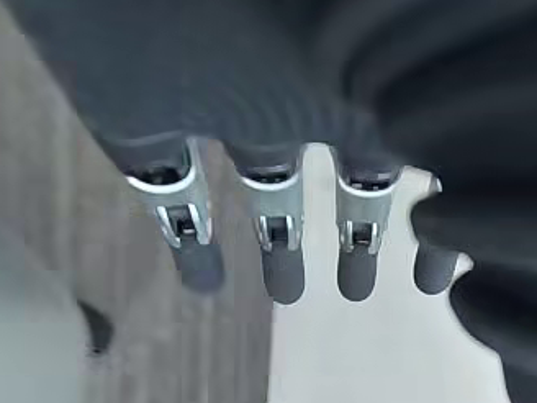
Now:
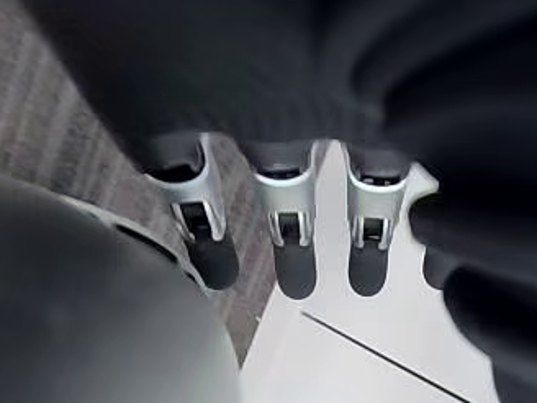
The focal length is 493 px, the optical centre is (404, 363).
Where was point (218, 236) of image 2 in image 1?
on the gripper
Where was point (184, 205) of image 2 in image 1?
on the gripper
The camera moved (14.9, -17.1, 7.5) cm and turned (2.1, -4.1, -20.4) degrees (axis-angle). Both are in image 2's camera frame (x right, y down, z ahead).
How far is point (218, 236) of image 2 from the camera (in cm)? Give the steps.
Match in image 1: it moves with the camera, so can't triangulate
Estimated depth: about 14.1 cm
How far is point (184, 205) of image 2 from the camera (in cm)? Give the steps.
Match in image 1: it moves with the camera, so can't triangulate
Estimated depth: about 12.1 cm
